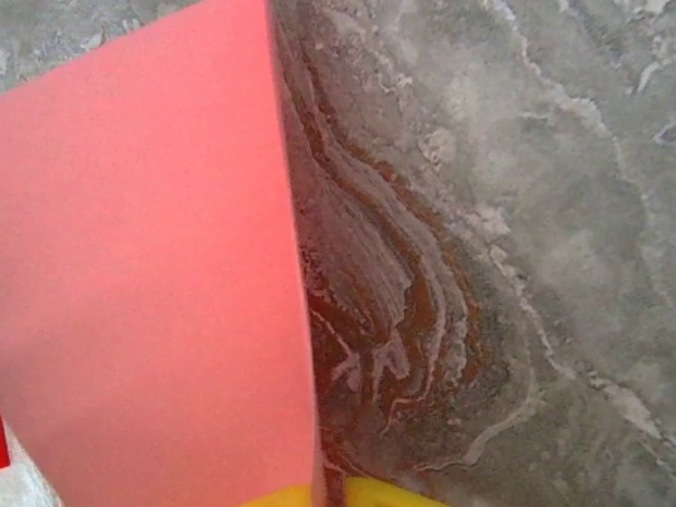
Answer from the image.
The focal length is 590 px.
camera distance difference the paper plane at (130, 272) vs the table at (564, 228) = 28 millimeters.
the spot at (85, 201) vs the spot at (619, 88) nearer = The spot at (619, 88).
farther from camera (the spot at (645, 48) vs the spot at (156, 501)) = The spot at (156, 501).
